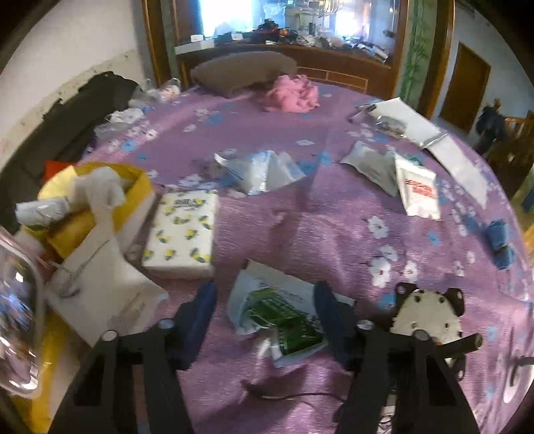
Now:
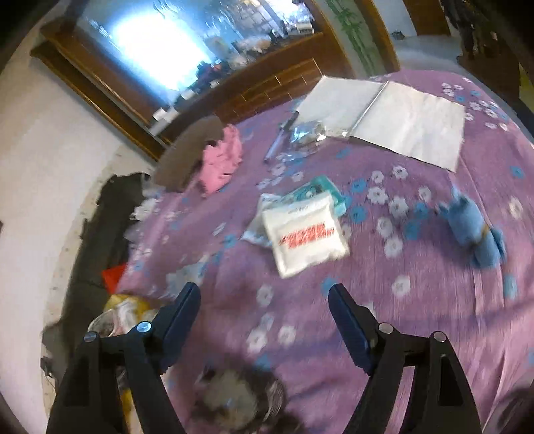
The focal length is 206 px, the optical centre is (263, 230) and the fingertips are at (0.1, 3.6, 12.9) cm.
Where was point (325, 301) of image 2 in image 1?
[434, 249]
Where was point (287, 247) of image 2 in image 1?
[411, 189]
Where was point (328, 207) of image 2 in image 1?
[432, 180]
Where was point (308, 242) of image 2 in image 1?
[423, 195]
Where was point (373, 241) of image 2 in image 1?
[451, 220]
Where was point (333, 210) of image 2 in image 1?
[434, 184]
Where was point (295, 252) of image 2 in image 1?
[416, 197]
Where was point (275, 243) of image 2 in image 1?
[401, 180]
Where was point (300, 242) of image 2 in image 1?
[419, 192]
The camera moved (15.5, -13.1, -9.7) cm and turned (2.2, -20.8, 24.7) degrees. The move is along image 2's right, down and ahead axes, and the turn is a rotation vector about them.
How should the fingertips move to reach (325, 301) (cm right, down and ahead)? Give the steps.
Match in image 1: (434, 249)
Lens distortion: too large to triangulate
Estimated depth ≈ 18.3 cm
Right of the camera ≈ 5.9 cm
Down from the camera ≈ 6.9 cm
Offset = (right, down, depth) - fingertips = (5.9, 6.9, 18.3) - (0.1, 3.6, 12.9) = (5.8, 3.3, 5.4) cm
Would closing now pinch that exact spot? no
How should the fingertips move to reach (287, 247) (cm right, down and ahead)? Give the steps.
Match in image 1: (411, 189)
Lens distortion: too large to triangulate
Estimated depth ≈ 21.4 cm
Right of the camera = (x - centre x) * depth / focal length = (287 - 263) * 21.4 / 206 = 2.5 cm
Down from the camera = (y - centre y) * depth / focal length = (247 - 230) * 21.4 / 206 = 1.8 cm
Offset = (right, down, depth) - fingertips = (2.5, 1.8, 21.4) - (0.1, 3.6, 12.9) = (2.4, -1.8, 8.5) cm
Would closing now pinch that exact spot? no
